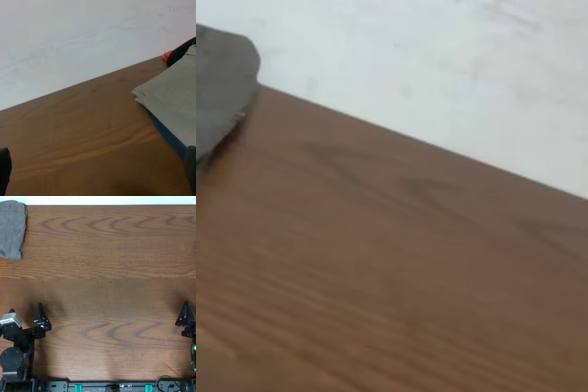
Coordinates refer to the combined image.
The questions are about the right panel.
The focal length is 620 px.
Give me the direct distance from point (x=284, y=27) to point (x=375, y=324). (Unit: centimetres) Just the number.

32.3

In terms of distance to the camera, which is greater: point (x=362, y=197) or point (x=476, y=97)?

point (x=476, y=97)

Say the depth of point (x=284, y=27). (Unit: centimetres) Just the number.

57.4

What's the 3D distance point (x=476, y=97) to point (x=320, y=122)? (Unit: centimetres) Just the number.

15.0

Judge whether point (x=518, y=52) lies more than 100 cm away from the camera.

No

